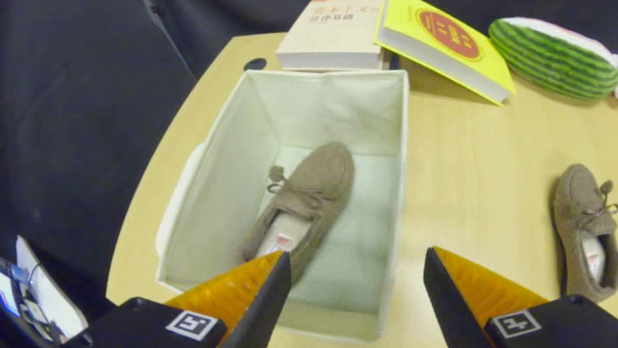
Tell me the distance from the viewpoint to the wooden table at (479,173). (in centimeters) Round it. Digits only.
36
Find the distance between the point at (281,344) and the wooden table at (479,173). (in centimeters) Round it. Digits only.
40
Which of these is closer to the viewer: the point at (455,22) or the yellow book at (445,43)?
yellow book at (445,43)
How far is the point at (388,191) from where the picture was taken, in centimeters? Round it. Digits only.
38
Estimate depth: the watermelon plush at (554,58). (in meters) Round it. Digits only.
0.31
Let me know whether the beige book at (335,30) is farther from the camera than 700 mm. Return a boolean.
false
